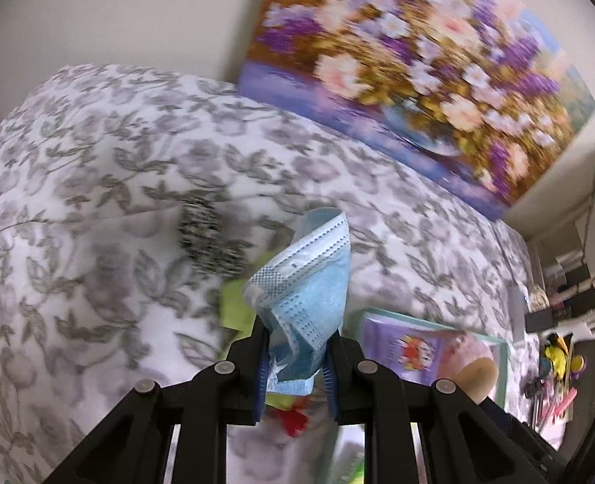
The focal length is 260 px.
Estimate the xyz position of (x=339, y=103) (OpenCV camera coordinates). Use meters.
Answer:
(0.068, -0.224, 0.377)

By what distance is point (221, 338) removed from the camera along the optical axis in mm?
225

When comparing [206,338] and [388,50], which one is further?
[388,50]

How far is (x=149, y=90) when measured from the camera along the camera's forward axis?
1.127 feet

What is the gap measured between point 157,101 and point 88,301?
322 mm

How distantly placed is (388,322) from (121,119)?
18.40 inches

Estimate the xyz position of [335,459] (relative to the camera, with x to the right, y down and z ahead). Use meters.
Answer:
(0.040, 0.218, 0.194)

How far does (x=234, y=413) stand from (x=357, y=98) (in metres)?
0.426

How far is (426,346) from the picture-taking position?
9.93 inches

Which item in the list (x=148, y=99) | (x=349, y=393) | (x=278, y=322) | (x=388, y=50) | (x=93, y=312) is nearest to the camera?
(x=349, y=393)

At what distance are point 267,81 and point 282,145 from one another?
12.7 cm

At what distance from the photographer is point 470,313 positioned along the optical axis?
335 mm

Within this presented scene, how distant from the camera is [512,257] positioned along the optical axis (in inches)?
17.92

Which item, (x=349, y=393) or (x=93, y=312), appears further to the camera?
(x=93, y=312)

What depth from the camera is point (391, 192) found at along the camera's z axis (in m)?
0.386

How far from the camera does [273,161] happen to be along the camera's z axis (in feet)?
1.119

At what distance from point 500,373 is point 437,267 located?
216 millimetres

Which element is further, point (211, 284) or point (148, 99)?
point (148, 99)

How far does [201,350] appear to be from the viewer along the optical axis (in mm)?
214

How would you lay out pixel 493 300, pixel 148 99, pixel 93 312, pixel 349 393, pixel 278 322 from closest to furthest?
pixel 349 393 < pixel 278 322 < pixel 93 312 < pixel 148 99 < pixel 493 300

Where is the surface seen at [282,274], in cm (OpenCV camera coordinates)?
(-0.6, 1.3, 10.3)

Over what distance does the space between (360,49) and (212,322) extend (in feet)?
1.329

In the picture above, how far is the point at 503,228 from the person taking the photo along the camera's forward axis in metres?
0.487
